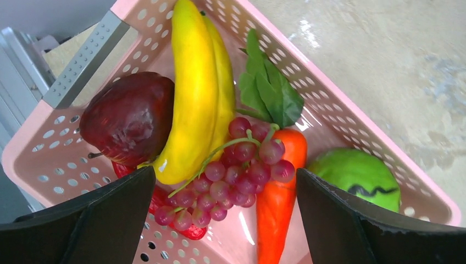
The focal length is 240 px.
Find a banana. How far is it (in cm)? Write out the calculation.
Pixel: (177, 164)
Endpoints: (177, 182), (202, 16)
Size in the image = sqrt((202 - 177)^2 + (182 - 16)^2) = 168 px
True size ≈ 13.8 cm
Distance from the camera = focal length * true size / size in the image = 240 * 13.8 / 168 = 19.7 cm
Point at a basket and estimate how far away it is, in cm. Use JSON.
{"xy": [47, 166], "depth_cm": 20.0}
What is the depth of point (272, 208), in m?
0.23
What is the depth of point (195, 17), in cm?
18.3
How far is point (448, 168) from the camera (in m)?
0.26
